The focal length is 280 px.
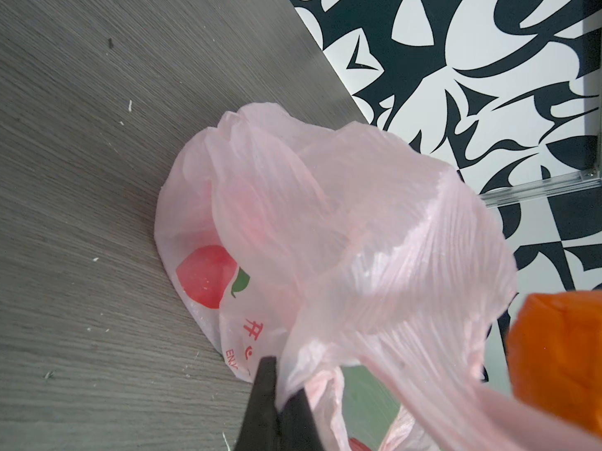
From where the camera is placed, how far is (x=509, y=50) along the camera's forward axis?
56.6 centimetres

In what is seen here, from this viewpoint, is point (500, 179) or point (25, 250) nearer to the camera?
point (25, 250)

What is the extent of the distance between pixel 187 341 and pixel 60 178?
0.474 ft

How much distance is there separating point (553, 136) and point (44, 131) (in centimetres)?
96.9

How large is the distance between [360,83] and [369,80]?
1.9 cm

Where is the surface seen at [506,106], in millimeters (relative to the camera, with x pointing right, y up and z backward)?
(462, 254, -670)

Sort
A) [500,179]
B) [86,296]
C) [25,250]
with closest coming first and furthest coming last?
[25,250] → [86,296] → [500,179]

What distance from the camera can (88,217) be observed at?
0.177 m

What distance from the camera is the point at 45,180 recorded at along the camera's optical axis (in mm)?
161

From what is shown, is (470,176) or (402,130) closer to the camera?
(402,130)

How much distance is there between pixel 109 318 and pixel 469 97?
77.1cm

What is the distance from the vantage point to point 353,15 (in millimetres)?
521

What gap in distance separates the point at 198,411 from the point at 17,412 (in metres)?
0.116

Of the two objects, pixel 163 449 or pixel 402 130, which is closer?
pixel 163 449

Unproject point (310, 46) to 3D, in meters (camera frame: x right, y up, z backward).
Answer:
(0.016, 0.307, -0.502)

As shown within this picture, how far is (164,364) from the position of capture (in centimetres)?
20.3

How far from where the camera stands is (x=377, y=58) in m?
0.588

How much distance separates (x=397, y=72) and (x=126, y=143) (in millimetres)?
587

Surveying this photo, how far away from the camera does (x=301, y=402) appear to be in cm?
7.5

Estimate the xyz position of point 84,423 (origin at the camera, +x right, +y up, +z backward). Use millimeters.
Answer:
(-132, -113, -159)

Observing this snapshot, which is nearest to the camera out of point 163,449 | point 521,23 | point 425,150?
point 163,449

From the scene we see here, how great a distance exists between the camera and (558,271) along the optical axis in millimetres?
771

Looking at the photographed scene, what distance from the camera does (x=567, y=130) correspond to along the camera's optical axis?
2.321 feet
